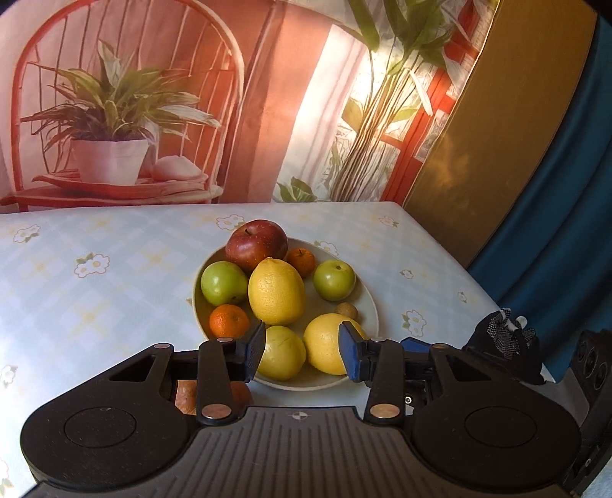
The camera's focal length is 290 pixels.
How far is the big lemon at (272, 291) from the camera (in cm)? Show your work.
True size ~ 5.2 cm
Endpoints: (248, 291), (305, 291)
Apparent size = 305 - 248 = 57 px
Distance = focal length * true size / apparent size = 290 * 5.2 / 57 = 26.5 cm
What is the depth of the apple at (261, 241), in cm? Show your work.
True size ~ 6.7 cm
Endpoints: (226, 256), (284, 232)
Apparent size = sqrt((284 - 226)**2 + (256 - 232)**2) = 63 px
Distance = focal length * true size / apparent size = 290 * 6.7 / 63 = 30.8 cm
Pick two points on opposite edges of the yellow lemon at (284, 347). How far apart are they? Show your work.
True size ~ 4.4 cm
Endpoints: (278, 380), (289, 328)
Apparent size = sqrt((289 - 278)**2 + (380 - 328)**2) = 53 px
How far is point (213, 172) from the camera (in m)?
0.485
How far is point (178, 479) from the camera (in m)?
0.037
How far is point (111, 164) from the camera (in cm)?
38.0
